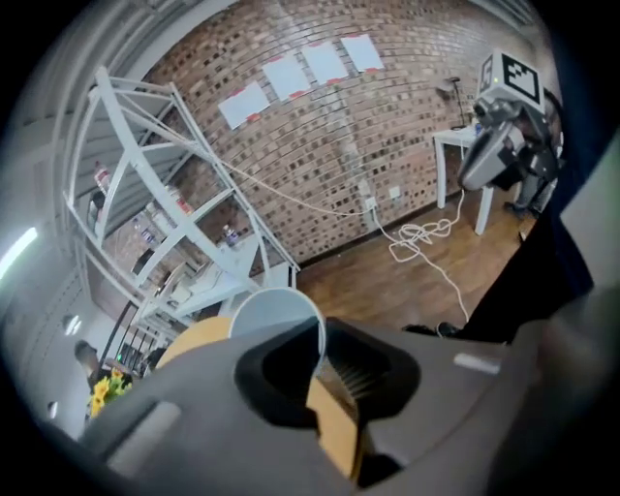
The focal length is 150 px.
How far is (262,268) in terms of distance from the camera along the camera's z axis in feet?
4.263

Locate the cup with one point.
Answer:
(276,313)

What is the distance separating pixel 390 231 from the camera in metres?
1.231

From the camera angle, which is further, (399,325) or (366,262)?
(366,262)

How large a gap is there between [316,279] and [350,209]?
2.050 ft

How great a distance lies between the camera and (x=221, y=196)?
756mm

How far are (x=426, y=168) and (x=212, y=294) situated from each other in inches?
68.72

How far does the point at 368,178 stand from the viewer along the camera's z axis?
969mm

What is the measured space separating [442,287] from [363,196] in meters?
0.829

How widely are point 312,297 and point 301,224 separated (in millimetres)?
569

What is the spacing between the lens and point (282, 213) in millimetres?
1039

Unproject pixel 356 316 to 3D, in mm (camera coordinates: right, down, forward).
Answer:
(243, 428, 836)

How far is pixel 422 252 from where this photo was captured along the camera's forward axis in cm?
96.4

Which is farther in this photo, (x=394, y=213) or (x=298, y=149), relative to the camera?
(x=394, y=213)

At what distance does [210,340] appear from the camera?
0.289 meters

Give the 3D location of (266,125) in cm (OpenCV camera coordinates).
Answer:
(-29.8, -73.2, 69.9)

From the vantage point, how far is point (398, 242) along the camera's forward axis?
1127 millimetres

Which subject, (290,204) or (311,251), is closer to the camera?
(290,204)
